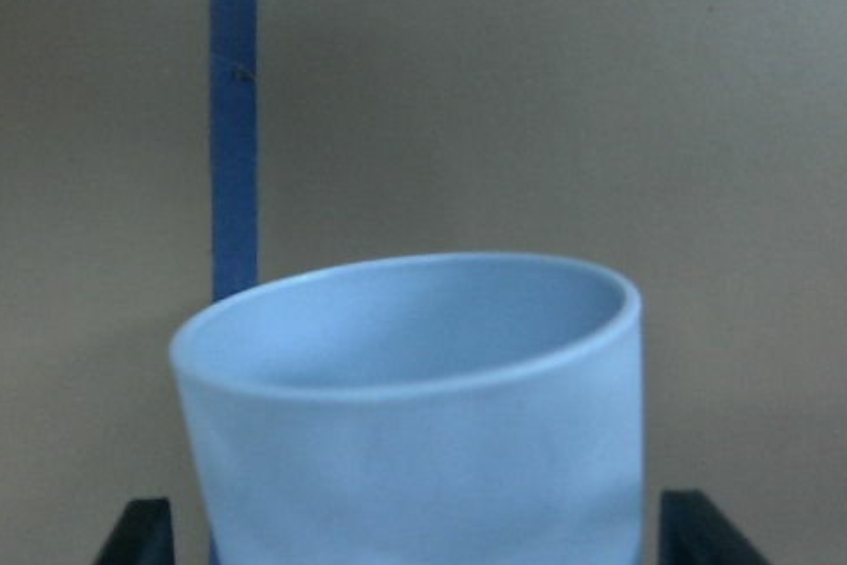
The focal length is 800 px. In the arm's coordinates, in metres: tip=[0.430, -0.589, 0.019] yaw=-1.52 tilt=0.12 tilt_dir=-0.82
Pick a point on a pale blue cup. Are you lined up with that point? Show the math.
Pale blue cup: pixel (419, 448)
Going straight down, the gripper lands at: (410, 513)
Error right in the image ≈ -0.002 m
Error up in the image ≈ 0.020 m
Image right, in the arm's axes = (cos(yaw), sin(yaw)) = (cos(-1.52), sin(-1.52)) = (0.051, -0.999)
Image up, in the arm's axes = (-sin(yaw), cos(yaw)) = (0.999, 0.051)
Move = error right × image right + error up × image up = -0.002 × (0.051, -0.999) + 0.020 × (0.999, 0.051) = (0.020, 0.003) m
New position = tip + move = (0.430, -0.589) + (0.020, 0.003) = (0.450, -0.586) m
Distance to move = √(0.020² + 0.003²) = 0.02022 m
Lined up (within 0.02 m)? 0.02022 ≥ 0.02, so no
